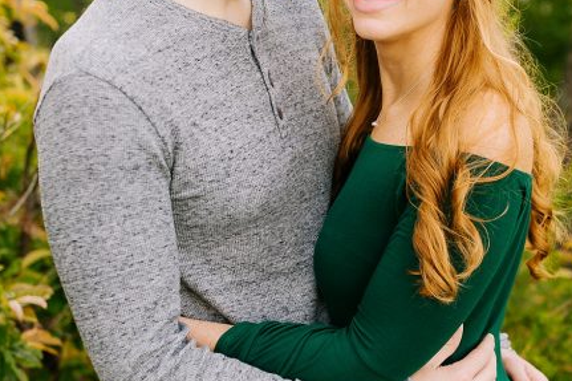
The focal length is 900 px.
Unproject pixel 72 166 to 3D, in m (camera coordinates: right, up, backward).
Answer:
(-0.30, 0.03, -1.31)

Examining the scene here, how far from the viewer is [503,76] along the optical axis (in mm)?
1587

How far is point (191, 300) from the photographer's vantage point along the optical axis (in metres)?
1.56

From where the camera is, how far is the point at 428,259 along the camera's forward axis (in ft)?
4.49

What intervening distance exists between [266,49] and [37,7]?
5.51 ft

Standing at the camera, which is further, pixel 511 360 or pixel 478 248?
pixel 511 360

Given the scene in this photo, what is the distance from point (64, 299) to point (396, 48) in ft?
4.63

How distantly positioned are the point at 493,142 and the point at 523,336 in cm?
156

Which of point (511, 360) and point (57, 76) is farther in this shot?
point (511, 360)

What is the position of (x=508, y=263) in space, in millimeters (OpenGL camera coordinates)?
(382, -125, -1512)

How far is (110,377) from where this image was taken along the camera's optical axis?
1.37 m

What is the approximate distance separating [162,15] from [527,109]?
0.64 m

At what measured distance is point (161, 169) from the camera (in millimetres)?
1378

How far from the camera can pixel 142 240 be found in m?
1.32

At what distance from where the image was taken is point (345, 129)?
183cm

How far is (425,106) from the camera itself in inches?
61.3

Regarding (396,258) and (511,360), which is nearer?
(396,258)

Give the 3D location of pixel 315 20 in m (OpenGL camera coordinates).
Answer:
(0.06, 0.36, -1.92)

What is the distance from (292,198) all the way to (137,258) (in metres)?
0.39

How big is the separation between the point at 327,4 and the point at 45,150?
936 millimetres

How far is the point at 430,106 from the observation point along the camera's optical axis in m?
1.55

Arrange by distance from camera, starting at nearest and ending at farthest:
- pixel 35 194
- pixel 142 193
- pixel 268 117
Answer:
pixel 142 193, pixel 268 117, pixel 35 194

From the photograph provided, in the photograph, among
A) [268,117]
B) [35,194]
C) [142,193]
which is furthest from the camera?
[35,194]
